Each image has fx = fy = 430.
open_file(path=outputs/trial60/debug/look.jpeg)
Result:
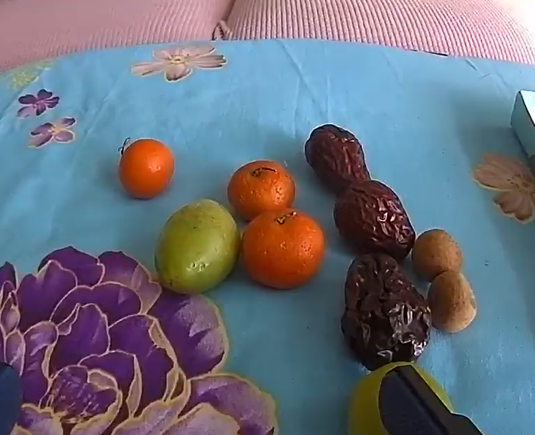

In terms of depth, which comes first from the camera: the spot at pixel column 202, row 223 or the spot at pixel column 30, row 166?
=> the spot at pixel column 202, row 223
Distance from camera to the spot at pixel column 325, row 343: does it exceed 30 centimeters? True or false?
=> false
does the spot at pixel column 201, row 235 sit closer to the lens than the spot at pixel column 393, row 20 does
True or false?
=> true
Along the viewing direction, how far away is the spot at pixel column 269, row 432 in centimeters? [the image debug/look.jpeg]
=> 15.2 centimeters
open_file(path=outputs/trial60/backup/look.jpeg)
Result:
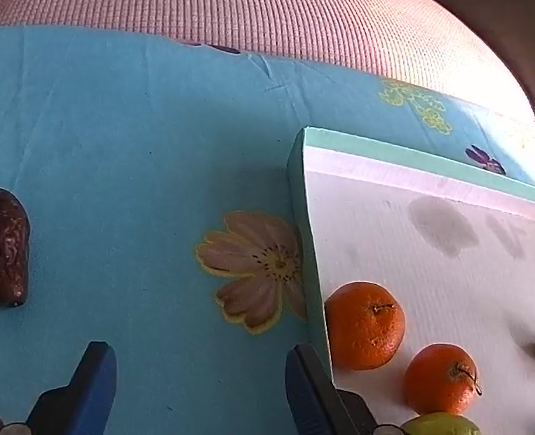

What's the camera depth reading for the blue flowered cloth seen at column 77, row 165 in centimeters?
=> 21.7 centimeters
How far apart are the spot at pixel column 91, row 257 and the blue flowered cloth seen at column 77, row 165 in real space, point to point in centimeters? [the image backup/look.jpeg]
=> 6.1 centimeters
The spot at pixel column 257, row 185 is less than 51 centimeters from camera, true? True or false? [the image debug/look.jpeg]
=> true
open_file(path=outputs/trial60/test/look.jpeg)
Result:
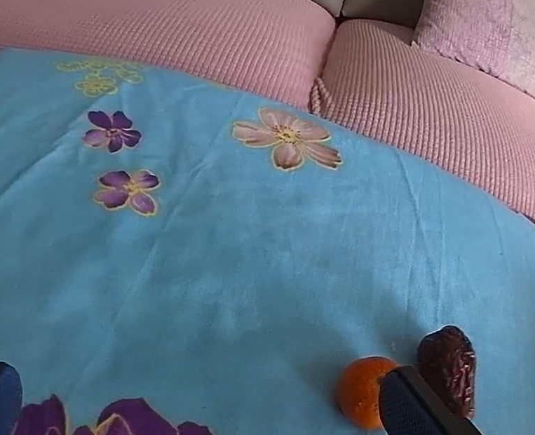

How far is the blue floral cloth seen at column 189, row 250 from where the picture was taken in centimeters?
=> 23.6 centimeters
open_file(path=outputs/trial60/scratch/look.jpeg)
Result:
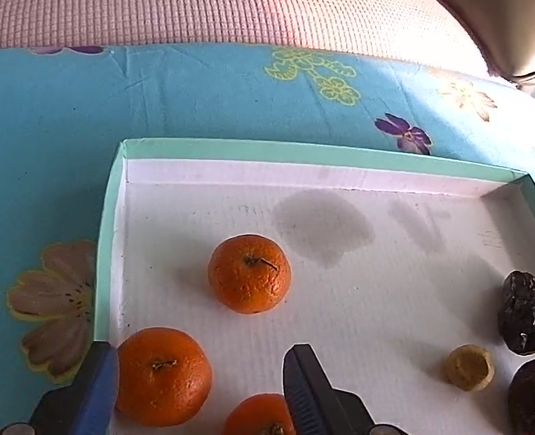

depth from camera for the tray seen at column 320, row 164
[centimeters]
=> 24.8 centimeters
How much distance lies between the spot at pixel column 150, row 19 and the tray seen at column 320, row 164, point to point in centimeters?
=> 22.4 centimeters
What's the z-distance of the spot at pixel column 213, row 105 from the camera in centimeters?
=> 28.0 centimeters
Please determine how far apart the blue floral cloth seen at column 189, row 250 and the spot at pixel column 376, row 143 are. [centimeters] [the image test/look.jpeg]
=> 21.5 centimeters
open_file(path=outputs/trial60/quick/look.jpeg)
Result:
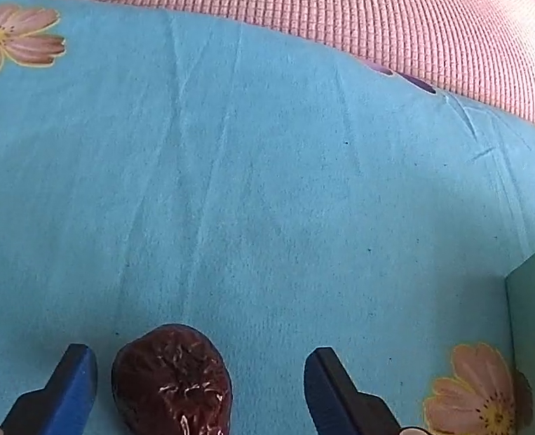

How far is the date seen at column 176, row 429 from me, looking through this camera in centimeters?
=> 10.3 centimeters
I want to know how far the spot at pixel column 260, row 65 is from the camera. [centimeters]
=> 22.6 centimeters
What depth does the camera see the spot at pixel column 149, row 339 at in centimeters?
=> 11.2 centimeters
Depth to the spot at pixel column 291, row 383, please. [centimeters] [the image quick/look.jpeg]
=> 14.1 centimeters
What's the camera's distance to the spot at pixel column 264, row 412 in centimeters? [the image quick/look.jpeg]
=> 13.3 centimeters
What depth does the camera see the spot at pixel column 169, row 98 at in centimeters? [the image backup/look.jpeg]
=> 27.3 centimeters
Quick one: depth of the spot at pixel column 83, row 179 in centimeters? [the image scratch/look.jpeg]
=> 22.3 centimeters
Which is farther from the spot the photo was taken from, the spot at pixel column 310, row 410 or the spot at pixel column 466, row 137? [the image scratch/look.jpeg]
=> the spot at pixel column 466, row 137
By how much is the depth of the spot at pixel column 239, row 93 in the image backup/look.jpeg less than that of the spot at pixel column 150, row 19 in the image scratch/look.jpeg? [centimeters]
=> 5.0 centimeters
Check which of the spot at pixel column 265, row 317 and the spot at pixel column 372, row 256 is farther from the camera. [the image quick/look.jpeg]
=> the spot at pixel column 372, row 256
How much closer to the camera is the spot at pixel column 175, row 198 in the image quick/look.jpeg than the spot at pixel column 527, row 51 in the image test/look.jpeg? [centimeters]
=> 47.0 centimeters
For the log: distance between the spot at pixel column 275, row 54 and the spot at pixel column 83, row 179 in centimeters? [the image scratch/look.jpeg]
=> 19.6 centimeters
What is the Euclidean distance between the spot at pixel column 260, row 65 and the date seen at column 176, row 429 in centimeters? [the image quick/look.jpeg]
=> 18.7 centimeters
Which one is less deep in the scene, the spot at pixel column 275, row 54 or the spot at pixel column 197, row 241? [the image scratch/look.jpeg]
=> the spot at pixel column 197, row 241
